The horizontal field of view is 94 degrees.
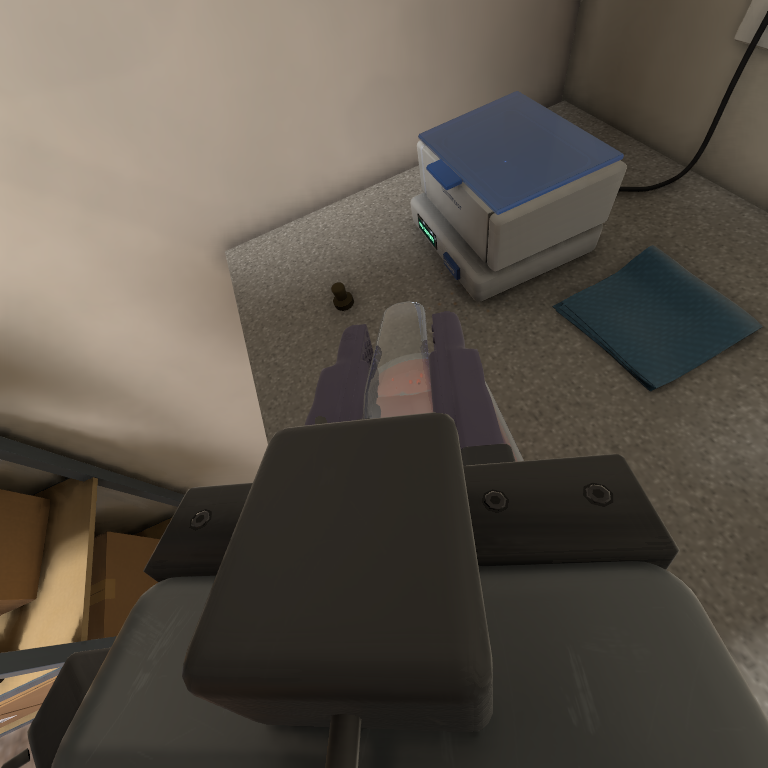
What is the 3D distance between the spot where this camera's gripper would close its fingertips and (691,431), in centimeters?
30.4

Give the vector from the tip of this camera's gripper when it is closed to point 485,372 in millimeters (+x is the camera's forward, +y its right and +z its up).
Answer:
(218, 99, -5)

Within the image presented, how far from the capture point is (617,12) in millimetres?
460

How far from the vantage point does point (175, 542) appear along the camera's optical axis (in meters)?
0.072

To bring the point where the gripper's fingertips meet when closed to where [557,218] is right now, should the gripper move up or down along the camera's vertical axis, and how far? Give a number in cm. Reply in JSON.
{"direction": "up", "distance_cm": 14.9}

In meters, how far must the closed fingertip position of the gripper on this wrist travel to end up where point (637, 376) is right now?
0.294

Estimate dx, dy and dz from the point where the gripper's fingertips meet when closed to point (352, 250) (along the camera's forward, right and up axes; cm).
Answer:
(35.9, -5.5, 17.8)

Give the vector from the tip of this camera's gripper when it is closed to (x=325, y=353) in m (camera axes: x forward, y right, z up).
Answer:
(0.275, -0.080, 0.020)

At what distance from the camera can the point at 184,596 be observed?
0.063 m

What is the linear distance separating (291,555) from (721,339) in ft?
1.453

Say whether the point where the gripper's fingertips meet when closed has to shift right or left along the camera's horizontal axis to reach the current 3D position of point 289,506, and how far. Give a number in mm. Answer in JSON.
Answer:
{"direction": "left", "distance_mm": 21}

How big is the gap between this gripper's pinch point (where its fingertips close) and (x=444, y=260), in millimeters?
318

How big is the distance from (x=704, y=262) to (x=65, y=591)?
1.203m

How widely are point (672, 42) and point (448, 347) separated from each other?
584mm

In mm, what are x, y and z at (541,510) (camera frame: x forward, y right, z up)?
(63, 28, -22)

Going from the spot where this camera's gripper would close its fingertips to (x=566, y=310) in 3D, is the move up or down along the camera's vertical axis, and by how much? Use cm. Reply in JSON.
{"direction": "up", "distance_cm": 6.3}

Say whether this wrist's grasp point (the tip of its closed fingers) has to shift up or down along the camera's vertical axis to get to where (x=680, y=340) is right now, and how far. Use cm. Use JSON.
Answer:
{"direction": "up", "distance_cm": 2.5}

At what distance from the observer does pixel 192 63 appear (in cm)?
40.6

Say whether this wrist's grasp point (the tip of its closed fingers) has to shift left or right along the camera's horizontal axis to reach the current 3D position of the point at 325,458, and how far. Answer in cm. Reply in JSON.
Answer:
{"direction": "left", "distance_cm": 1.7}

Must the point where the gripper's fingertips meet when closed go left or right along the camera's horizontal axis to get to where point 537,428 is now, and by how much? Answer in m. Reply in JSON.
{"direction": "right", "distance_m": 0.137}
